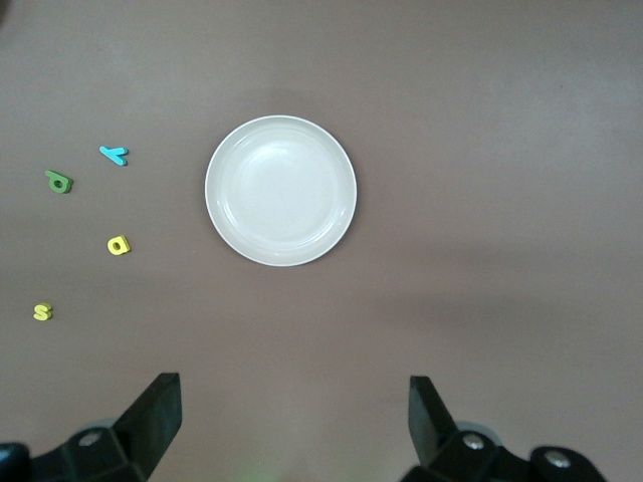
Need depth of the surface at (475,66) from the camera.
497 mm
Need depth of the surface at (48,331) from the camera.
584 mm
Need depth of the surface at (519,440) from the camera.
611 mm
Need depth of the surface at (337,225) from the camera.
528 mm
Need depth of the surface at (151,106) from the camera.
510 mm
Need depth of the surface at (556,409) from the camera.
598 mm
